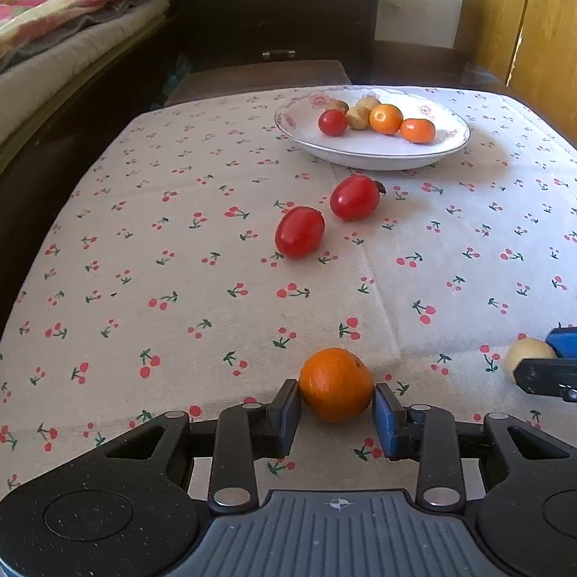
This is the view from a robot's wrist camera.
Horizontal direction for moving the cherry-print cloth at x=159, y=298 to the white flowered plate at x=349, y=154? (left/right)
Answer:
Right.
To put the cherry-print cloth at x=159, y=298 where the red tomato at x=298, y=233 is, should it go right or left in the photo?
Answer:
Right.
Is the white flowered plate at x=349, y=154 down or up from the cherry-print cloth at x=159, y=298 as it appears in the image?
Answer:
Up.
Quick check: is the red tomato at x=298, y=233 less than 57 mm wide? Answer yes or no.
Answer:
Yes.
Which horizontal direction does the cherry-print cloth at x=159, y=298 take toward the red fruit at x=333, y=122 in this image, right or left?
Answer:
Right.
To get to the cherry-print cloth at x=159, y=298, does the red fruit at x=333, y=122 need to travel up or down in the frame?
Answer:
Down.
